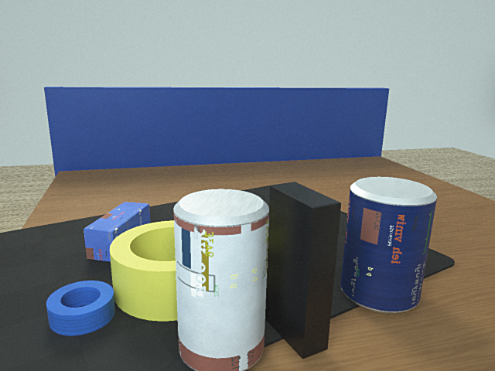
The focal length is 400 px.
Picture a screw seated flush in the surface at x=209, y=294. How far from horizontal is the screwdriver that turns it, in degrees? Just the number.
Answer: 0
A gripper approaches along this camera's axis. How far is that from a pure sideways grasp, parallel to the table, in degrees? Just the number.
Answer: 17
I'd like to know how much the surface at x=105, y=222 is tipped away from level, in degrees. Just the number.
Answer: 0
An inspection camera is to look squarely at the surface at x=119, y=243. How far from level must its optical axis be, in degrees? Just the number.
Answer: 90
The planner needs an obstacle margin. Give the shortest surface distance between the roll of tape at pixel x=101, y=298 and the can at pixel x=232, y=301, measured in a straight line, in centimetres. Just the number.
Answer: 7.0
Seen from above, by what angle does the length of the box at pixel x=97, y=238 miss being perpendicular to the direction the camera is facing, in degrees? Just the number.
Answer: 78
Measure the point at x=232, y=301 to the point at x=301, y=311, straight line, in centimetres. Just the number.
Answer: 6.2
